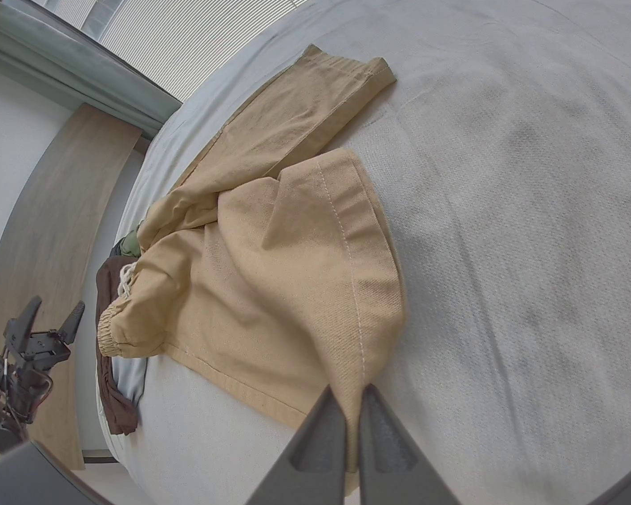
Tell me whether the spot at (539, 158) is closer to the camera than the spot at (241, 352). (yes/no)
Yes
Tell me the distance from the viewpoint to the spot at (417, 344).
11.5 cm
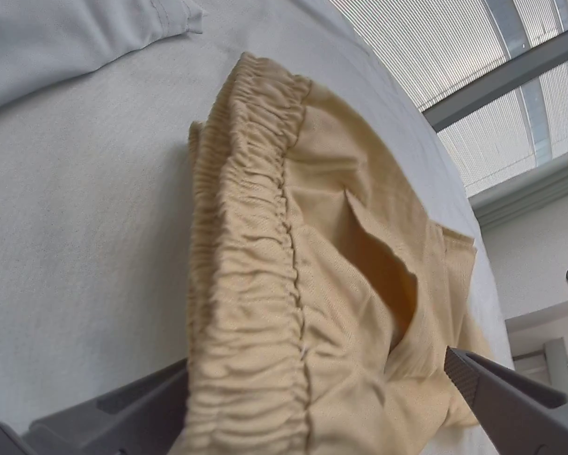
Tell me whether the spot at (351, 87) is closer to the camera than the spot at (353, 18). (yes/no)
Yes
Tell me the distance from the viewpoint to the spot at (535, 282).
106.9 cm
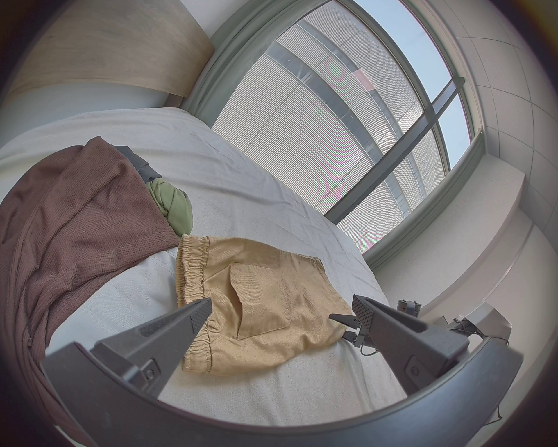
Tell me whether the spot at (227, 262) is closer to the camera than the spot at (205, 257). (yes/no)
No
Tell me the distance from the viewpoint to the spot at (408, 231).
144.5 cm
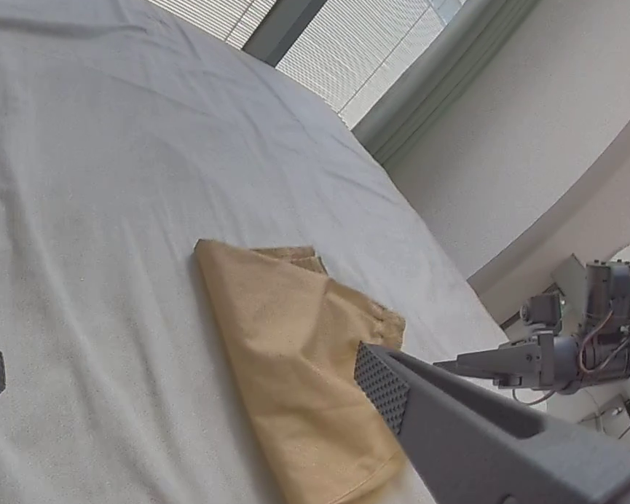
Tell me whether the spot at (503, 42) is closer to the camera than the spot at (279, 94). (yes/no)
No
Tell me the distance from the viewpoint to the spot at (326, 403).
30.6 cm
